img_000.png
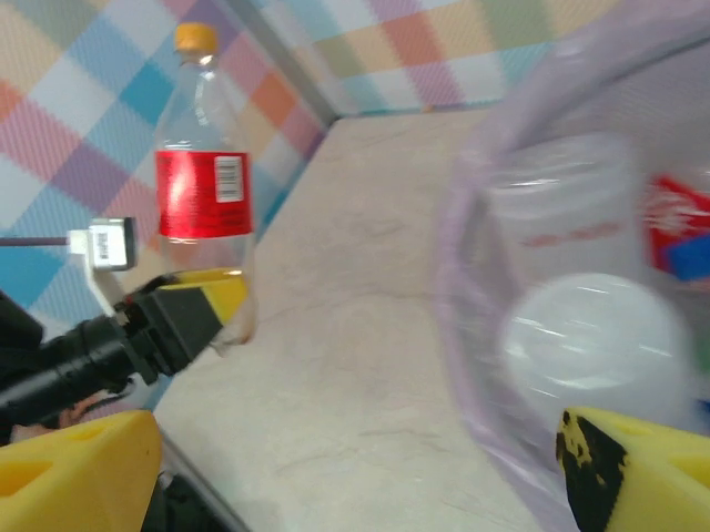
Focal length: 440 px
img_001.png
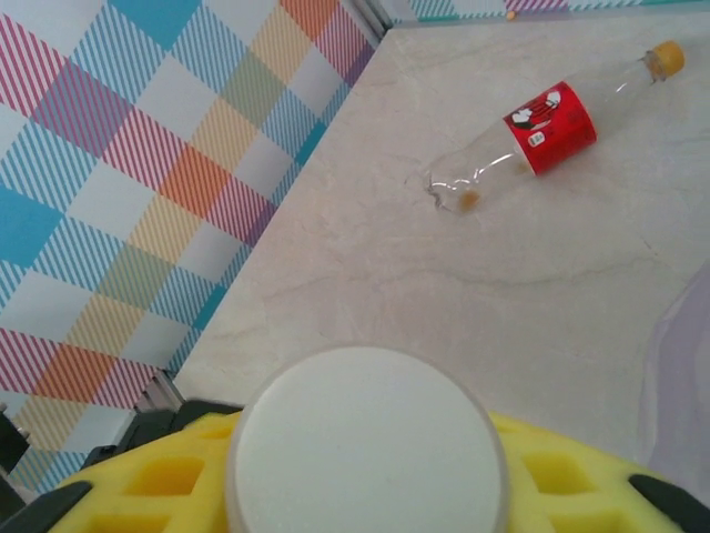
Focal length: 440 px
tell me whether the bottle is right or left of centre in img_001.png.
Right
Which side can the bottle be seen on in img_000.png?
Left
